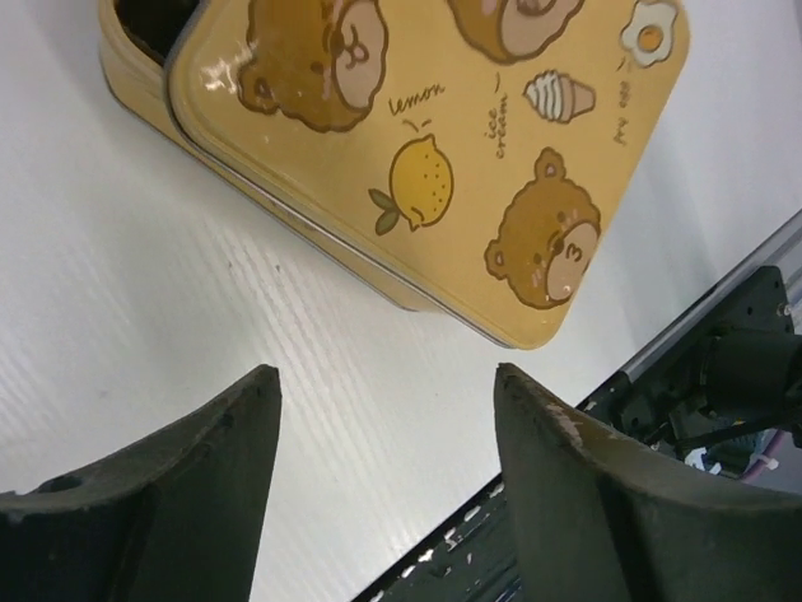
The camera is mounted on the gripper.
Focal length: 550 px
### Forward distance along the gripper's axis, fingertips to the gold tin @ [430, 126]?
0.101 metres

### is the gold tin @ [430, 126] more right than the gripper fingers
Yes

